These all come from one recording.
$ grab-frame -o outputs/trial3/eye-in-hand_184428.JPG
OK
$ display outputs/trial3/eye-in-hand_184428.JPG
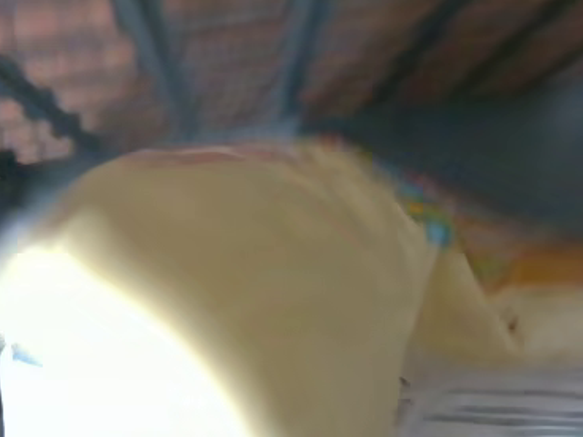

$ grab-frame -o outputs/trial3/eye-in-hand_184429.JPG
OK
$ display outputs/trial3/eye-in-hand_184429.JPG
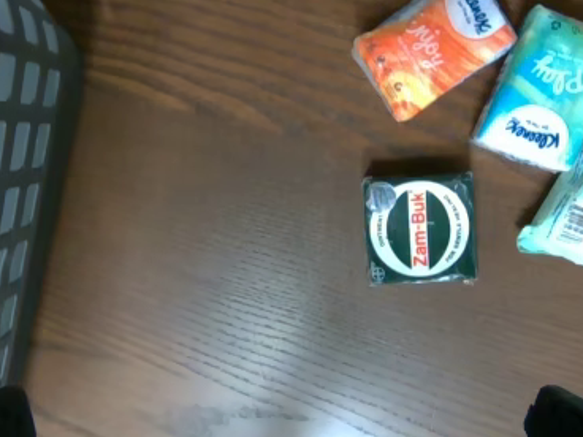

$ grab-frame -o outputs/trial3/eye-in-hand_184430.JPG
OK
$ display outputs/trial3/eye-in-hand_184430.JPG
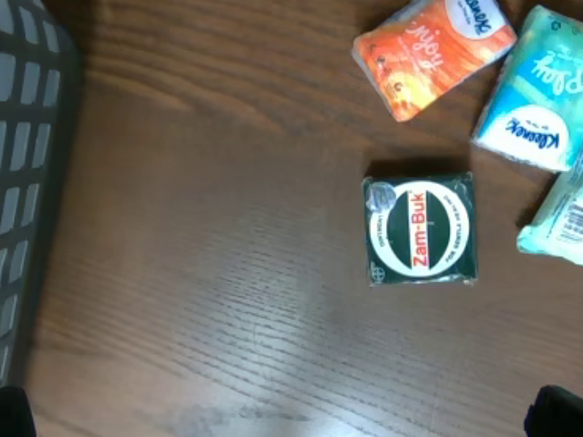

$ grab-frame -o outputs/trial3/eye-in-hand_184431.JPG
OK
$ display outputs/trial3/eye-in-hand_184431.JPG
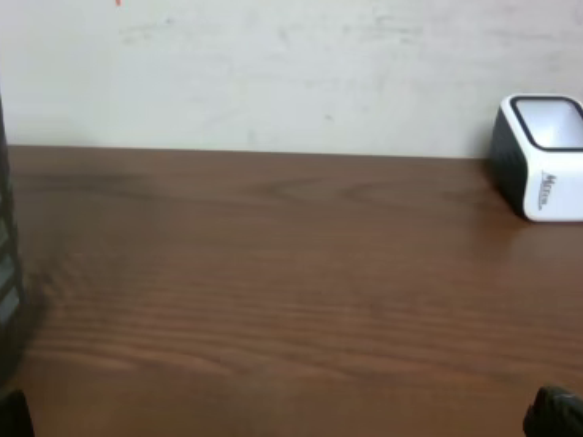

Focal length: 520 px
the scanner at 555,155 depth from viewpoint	47 centimetres
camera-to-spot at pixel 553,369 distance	33 centimetres
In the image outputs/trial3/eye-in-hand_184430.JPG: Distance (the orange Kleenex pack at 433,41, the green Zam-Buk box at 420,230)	10 centimetres
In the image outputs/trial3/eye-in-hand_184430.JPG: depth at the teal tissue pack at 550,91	27 centimetres
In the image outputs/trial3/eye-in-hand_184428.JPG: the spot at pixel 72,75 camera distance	12 centimetres
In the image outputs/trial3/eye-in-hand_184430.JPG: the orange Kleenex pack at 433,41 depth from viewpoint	27 centimetres
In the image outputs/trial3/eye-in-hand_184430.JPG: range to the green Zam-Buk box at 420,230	30 centimetres
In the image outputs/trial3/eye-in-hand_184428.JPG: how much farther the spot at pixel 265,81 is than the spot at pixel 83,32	5 centimetres
